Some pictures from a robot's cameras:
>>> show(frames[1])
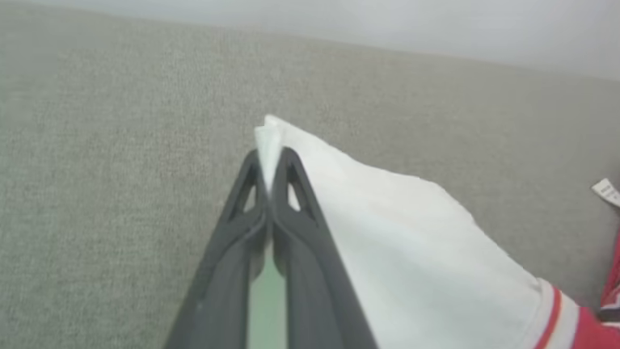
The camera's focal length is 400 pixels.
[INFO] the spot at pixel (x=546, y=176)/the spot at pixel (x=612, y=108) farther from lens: The spot at pixel (x=612, y=108)
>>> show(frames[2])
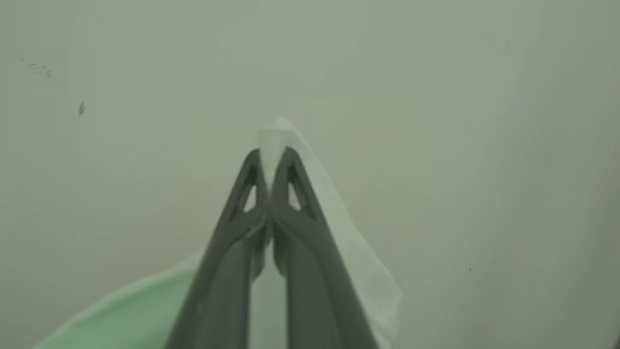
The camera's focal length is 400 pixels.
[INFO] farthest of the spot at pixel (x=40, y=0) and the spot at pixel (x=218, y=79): The spot at pixel (x=218, y=79)
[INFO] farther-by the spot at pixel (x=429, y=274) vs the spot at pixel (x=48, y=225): 0.292 m
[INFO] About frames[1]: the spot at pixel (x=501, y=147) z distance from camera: 0.307 m
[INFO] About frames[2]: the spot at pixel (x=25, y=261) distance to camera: 0.255 m
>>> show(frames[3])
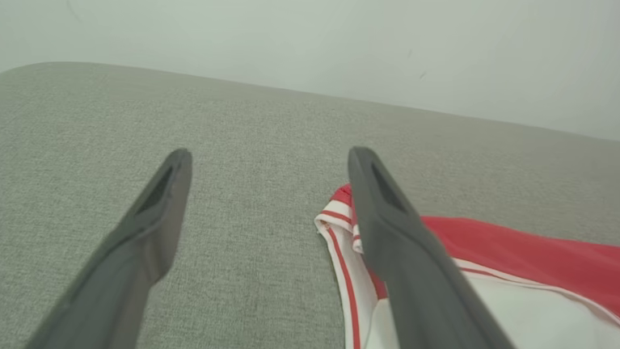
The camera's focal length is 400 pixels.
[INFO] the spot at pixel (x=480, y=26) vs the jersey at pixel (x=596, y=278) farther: The spot at pixel (x=480, y=26)
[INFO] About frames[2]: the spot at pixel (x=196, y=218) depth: 0.327 m
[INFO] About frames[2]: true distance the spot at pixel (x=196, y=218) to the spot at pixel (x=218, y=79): 0.123 m
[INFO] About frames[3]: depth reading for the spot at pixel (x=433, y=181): 0.347 m
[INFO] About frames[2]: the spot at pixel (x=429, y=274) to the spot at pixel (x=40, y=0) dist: 0.528 m
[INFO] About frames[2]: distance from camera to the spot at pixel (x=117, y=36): 0.260 m
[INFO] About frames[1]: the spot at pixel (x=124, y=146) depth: 0.197 m
